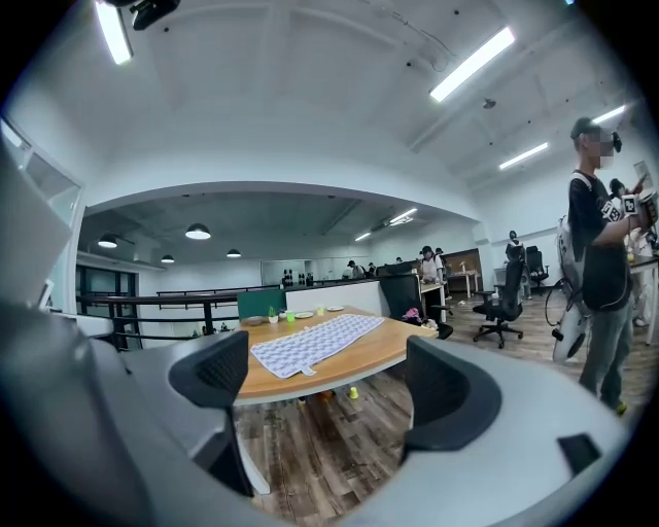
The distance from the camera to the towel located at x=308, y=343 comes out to 67cm.
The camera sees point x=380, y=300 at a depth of 169cm.
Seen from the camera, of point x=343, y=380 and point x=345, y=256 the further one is point x=345, y=256.
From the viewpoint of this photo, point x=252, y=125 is 151cm away.
